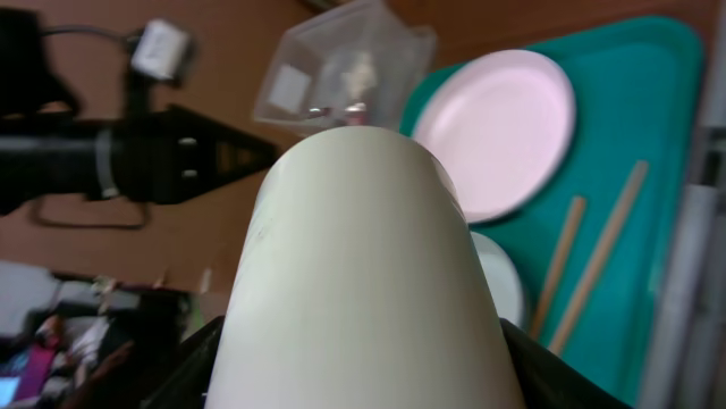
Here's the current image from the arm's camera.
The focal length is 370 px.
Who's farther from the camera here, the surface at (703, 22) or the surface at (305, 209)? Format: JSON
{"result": "surface at (703, 22)"}
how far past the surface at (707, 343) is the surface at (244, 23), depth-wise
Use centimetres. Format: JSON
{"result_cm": 67.5}
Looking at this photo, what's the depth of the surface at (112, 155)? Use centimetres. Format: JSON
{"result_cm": 25.2}
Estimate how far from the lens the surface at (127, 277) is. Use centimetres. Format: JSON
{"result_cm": 71.3}
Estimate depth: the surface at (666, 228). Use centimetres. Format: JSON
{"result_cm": 24.5}
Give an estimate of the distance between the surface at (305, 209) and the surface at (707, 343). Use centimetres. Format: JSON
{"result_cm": 22.5}
